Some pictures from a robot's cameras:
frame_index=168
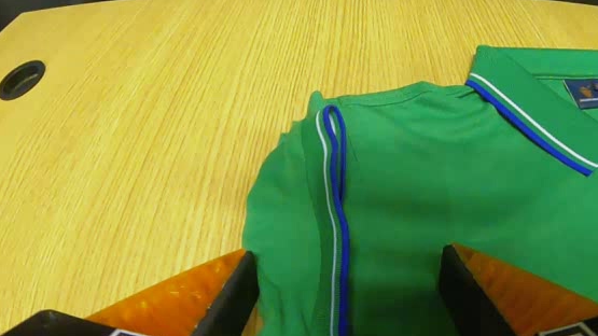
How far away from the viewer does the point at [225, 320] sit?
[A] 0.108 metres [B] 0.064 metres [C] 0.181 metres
[A]
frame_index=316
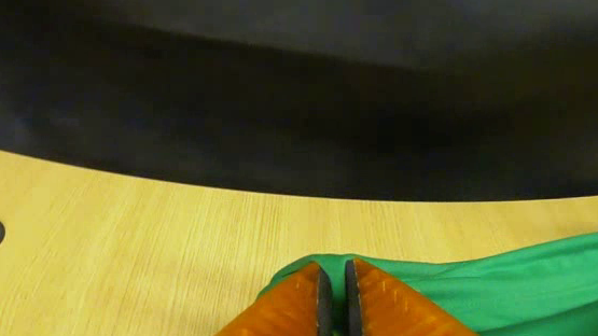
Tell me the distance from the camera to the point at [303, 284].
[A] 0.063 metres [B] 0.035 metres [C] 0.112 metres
[C]
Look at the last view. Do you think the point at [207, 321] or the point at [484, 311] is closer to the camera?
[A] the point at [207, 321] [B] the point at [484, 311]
[B]
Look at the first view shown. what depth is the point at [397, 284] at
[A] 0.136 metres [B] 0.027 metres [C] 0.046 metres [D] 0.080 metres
[A]
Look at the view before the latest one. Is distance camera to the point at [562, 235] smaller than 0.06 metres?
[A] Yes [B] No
[B]
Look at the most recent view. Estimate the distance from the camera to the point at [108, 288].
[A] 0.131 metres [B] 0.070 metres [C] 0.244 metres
[C]
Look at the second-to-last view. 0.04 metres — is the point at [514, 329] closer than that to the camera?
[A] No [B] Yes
[A]
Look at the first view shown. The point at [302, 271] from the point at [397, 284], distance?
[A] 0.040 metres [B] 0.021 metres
[A]
